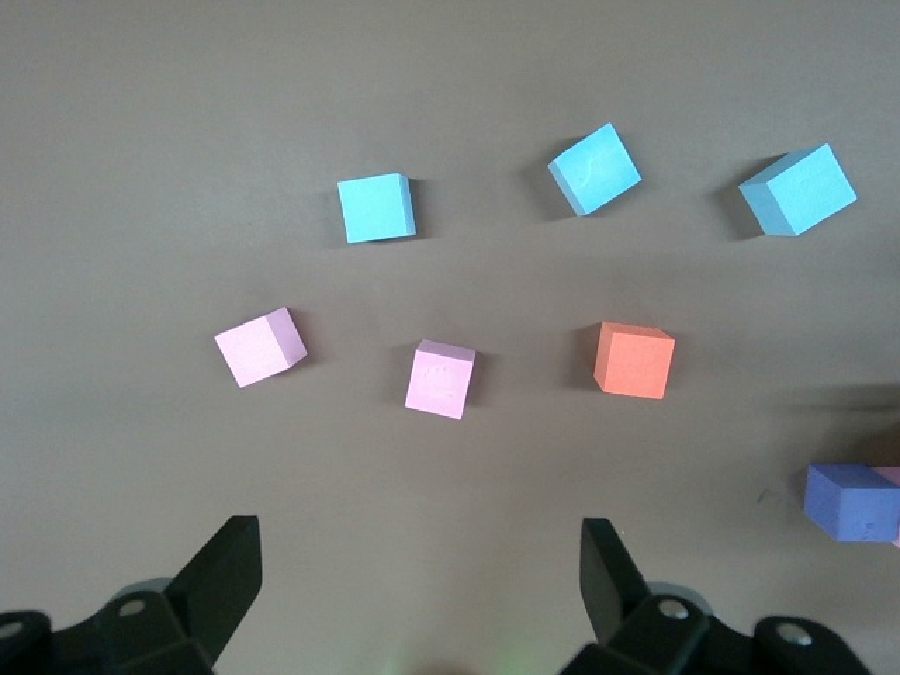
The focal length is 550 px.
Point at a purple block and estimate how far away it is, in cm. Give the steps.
Location: (851, 502)
Edge pixels: (851, 542), (853, 465)
Span in pixels = sqrt((853 - 851)^2 + (542 - 465)^2) = 77 px
Physical span: about 8.3 cm
Depth = focal length * physical span / span in pixels = 550 * 8.3 / 77 = 59.3 cm
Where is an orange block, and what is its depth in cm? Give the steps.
Location: (636, 360)
Edge pixels: (628, 395), (638, 326)
Span in pixels = sqrt((638 - 628)^2 + (395 - 326)^2) = 70 px
Physical span: about 6.9 cm
Depth = focal length * physical span / span in pixels = 550 * 6.9 / 70 = 54.2 cm
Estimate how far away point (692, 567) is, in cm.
64.8
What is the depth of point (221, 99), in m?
0.568
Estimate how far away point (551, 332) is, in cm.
59.8
